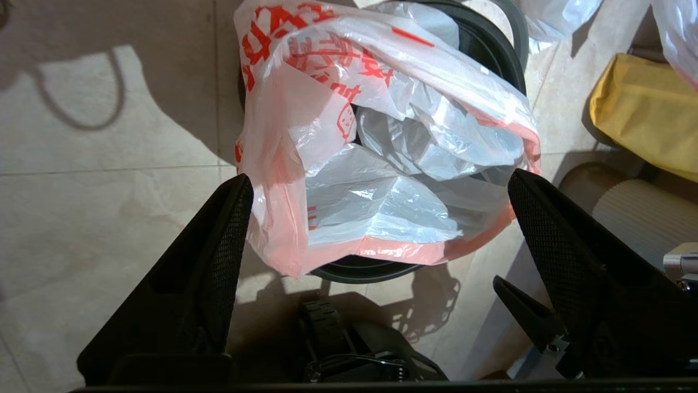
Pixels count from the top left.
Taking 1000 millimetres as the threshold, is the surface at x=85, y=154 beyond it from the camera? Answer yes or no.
No
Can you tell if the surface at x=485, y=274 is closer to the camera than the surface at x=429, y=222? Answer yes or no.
No
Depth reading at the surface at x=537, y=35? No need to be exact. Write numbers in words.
Five hundred eighty-two millimetres
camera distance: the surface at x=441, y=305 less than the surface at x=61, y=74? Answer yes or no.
No
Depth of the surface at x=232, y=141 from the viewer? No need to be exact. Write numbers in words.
Five hundred six millimetres
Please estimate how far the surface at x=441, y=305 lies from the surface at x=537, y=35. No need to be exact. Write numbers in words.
Six hundred eighty-seven millimetres
